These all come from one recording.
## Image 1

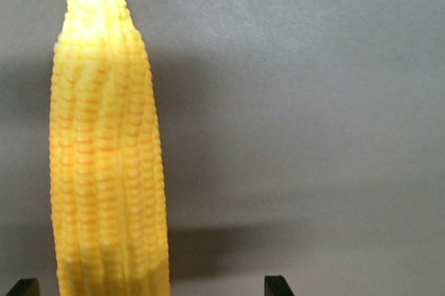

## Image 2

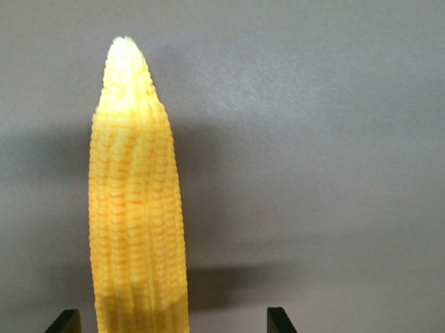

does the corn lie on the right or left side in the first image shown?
left

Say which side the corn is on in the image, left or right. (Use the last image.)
left

